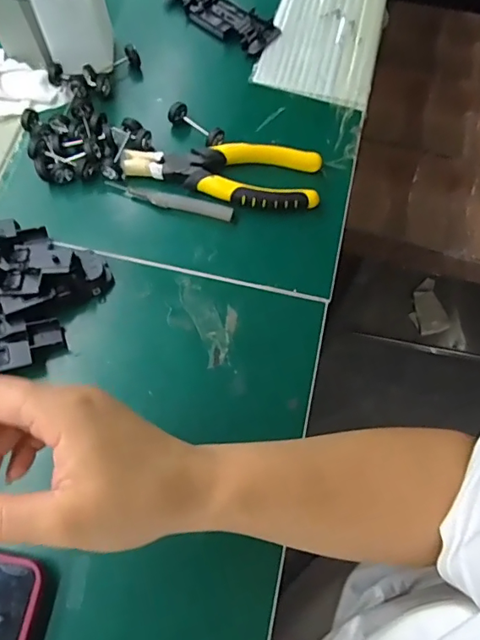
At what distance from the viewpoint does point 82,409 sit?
227mm

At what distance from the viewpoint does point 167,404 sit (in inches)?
14.08

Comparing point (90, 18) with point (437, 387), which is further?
point (437, 387)

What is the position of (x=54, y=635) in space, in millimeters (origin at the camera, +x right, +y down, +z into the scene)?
(-116, 198, 308)

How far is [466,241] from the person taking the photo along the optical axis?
2.202 feet

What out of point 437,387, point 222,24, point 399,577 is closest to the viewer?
point 399,577

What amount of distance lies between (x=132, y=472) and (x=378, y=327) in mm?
875

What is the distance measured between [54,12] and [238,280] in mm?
272

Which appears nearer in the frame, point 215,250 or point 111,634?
point 111,634

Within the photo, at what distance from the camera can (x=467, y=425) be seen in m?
1.07

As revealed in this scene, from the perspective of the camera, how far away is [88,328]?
1.255ft

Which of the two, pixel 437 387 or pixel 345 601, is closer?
pixel 345 601

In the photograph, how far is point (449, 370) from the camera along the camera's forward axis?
1.07 metres

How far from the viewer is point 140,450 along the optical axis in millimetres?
233

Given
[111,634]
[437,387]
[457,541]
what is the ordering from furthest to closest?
[437,387] > [111,634] > [457,541]

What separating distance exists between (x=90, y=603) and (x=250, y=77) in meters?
0.45

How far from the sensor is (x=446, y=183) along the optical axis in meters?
0.68

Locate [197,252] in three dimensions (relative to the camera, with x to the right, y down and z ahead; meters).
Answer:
(-0.035, -0.055, 0.403)

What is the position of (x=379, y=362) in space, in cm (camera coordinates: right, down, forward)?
(29.8, 9.1, 104.8)

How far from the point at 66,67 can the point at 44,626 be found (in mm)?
446

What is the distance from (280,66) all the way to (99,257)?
10.09 inches

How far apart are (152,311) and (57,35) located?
0.850 ft

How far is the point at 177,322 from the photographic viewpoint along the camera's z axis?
0.38m
